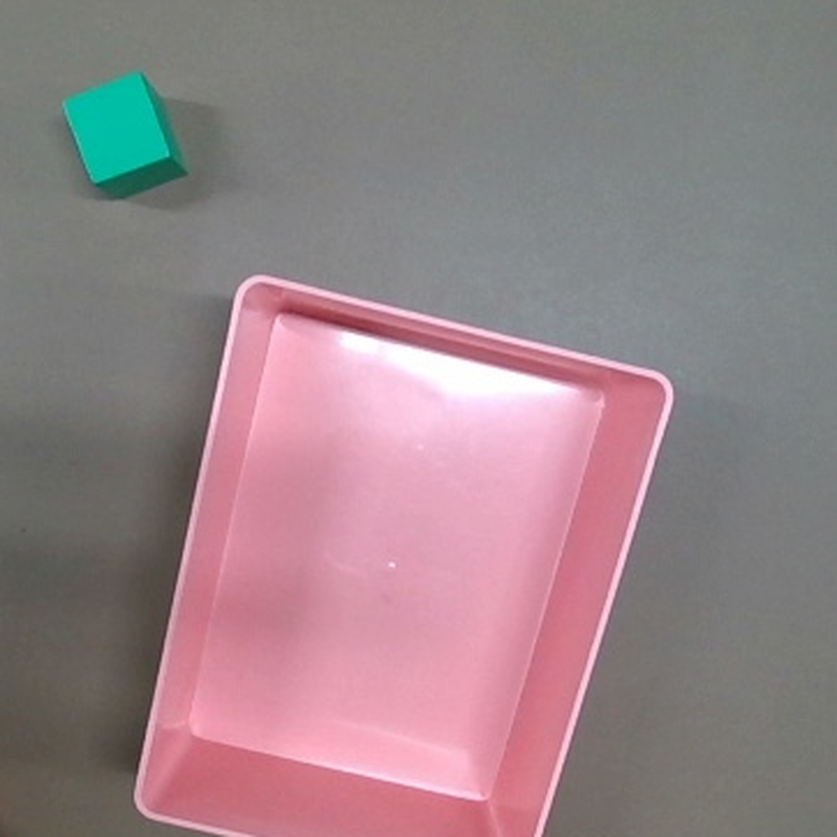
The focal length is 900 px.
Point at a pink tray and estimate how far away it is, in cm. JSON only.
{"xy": [421, 484], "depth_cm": 58.7}
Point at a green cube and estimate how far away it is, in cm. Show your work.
Location: (119, 121)
Endpoints: (82, 153), (166, 121)
Span in the image = √((166 - 82)² + (153 - 121)²) = 90 px
True span ≈ 5.2 cm
Distance = focal length × true span / span in the image = 900 × 5.2 / 90 = 52.0 cm
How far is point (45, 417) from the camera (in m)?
0.584
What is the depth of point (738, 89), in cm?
53.7
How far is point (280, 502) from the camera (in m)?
0.592
